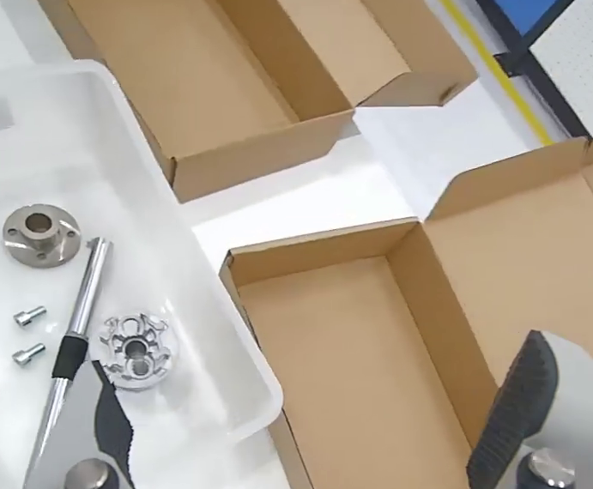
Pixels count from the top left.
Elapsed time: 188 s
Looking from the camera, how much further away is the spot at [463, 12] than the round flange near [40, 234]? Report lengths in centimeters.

Close to 150.2cm.

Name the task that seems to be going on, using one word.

Sorting

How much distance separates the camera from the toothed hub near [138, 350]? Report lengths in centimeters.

Somewhere near 33.4cm.

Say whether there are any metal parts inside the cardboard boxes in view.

No, they look empty.

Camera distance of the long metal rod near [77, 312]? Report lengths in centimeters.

Approximately 33.5cm.

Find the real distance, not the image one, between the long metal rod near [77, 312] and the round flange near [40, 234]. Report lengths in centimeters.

Somewhere around 7.0cm.

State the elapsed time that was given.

The elapsed time is 188 s.

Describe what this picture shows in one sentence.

A gripper is positioned over a white plastic bin holding metal parts, including a rod, two screws and two round pieces, with open cardboard boxes beside it on a white surface.

